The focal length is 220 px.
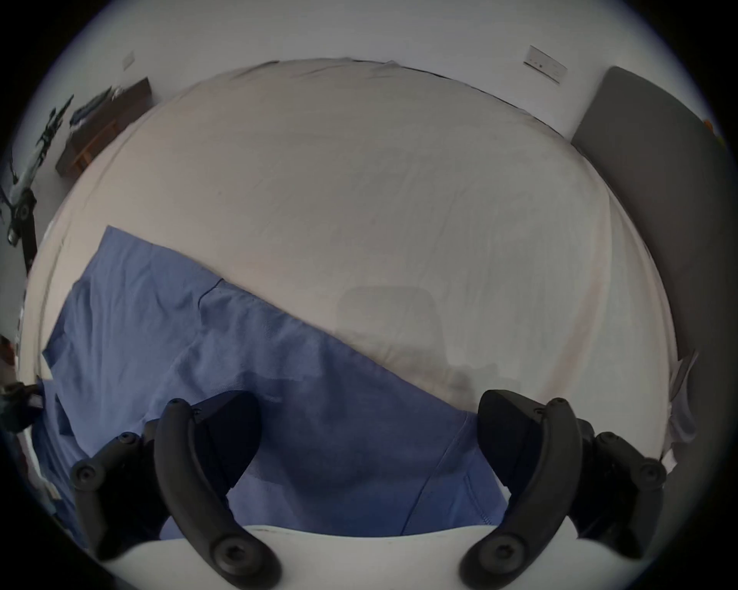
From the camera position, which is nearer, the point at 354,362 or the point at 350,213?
the point at 354,362

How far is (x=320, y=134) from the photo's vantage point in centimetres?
17.6

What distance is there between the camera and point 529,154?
0.759ft

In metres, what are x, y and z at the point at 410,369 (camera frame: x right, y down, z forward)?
(0.019, 0.034, 0.095)

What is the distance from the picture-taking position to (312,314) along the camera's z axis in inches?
4.01

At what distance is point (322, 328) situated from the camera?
0.326ft

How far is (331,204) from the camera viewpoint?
0.13 m

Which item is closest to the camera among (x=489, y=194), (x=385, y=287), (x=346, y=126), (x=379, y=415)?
(x=379, y=415)

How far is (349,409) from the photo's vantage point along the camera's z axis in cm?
8.9

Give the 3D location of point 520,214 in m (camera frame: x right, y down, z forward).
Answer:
(0.132, -0.070, 0.152)

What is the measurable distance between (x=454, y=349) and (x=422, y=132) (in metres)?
0.23

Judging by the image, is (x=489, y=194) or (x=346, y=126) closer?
(x=489, y=194)

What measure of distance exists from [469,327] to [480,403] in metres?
0.04

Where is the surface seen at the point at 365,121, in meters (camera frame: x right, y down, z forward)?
(-0.003, -0.197, 0.197)

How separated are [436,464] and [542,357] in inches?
3.38

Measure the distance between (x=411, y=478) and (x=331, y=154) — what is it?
225 mm

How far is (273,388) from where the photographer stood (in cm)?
8.8

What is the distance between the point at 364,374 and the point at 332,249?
2.66 inches

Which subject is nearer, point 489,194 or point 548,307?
point 548,307

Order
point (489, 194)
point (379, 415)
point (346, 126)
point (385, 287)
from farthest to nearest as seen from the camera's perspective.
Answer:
point (346, 126)
point (489, 194)
point (385, 287)
point (379, 415)

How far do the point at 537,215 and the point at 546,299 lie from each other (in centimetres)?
9.5

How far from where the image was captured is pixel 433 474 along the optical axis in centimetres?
7.5

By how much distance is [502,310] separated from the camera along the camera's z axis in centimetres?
11.2
